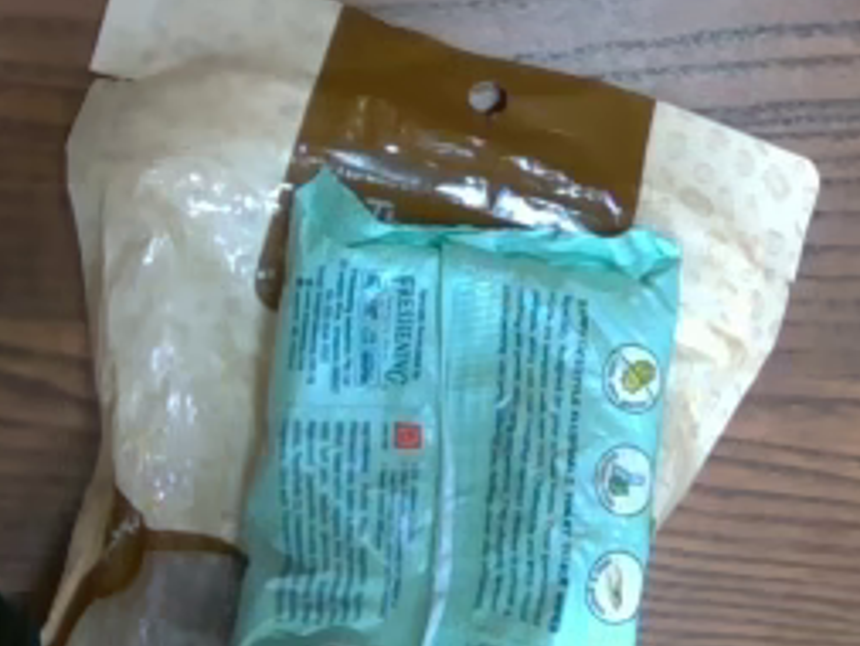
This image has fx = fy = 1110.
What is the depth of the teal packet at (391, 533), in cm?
20.2
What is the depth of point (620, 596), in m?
0.199
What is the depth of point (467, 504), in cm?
20.1
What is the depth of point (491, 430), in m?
0.200
